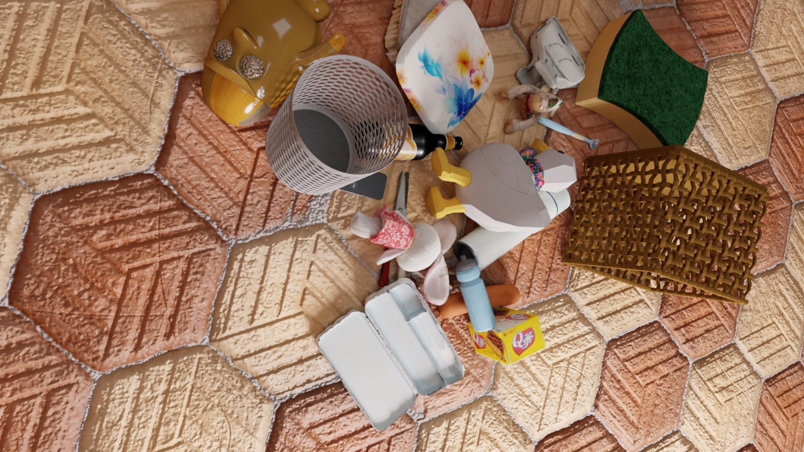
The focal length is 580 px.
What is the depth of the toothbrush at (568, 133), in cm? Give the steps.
Edges: (538, 120), (597, 145)
True span parallel to the image plane ≈ 12.3 cm
Span in the image = √((597 − 538)² + (145 − 120)²) = 64 px
Depth = focal length × true span ÷ span in the image = 580 × 12.3 ÷ 64 = 111.5 cm
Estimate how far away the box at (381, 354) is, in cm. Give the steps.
Edges: (367, 297), (431, 393)
True span parallel to the image plane ≈ 19.0 cm
Span in the image = √((431 − 367)² + (393 − 297)²) = 115 px
Depth = focal length × true span ÷ span in the image = 580 × 19.0 ÷ 115 = 95.8 cm
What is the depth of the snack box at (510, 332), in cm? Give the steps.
Edges: (470, 335), (543, 335)
True span parallel to the image plane ≈ 12.5 cm
Span in the image = 543 − 470 = 73 px
Depth = focal length × true span ÷ span in the image = 580 × 12.5 ÷ 73 = 99.3 cm
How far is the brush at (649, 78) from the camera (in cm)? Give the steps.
Edges: (591, 48), (696, 121)
True span parallel to the image plane ≈ 25.4 cm
Span in the image = √((696 − 591)² + (121 − 48)²) = 128 px
Depth = focal length × true span ÷ span in the image = 580 × 25.4 ÷ 128 = 115.1 cm
